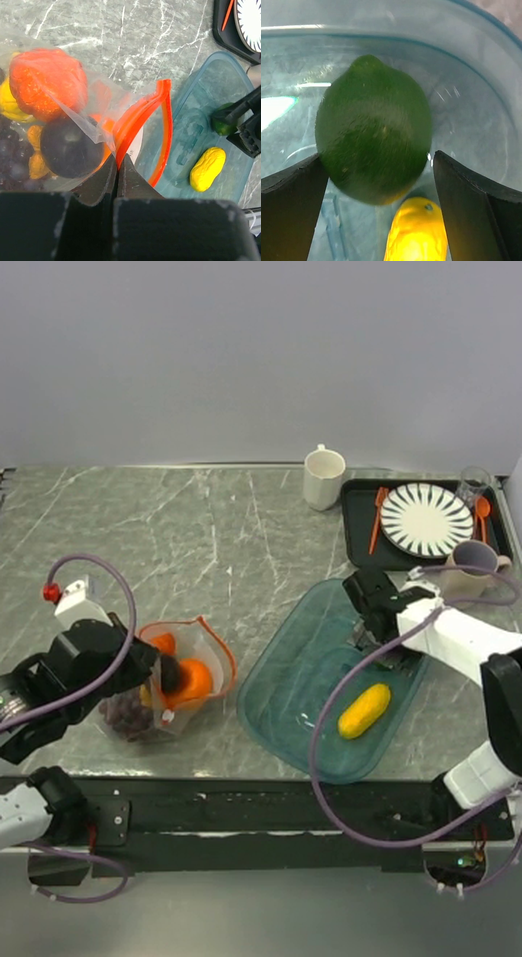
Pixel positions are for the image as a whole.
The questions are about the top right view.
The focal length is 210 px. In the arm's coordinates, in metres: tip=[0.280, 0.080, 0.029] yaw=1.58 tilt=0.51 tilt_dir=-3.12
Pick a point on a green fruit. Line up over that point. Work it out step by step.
Green fruit: pixel (373, 127)
Going straight down, the gripper lands at: (380, 155)
Error right in the image ~ -0.002 m
Error up in the image ~ 0.032 m
Image right, in the arm's axes = (cos(yaw), sin(yaw)) = (cos(1.58), sin(1.58)) = (-0.009, 1.000)
Image up, in the arm's axes = (-sin(yaw), cos(yaw)) = (-1.000, -0.009)
Move = error right * image right + error up * image up = -0.002 * (-0.009, 1.000) + 0.032 * (-1.000, -0.009) = (-0.032, -0.002) m
Target = tip + move = (0.280, 0.080) + (-0.032, -0.002) = (0.248, 0.078) m
Length of the move = sqrt((-0.032)**2 + (-0.002)**2) = 0.032 m
Lined up before moving (within 0.02 m)? 0.032 >= 0.02, so no
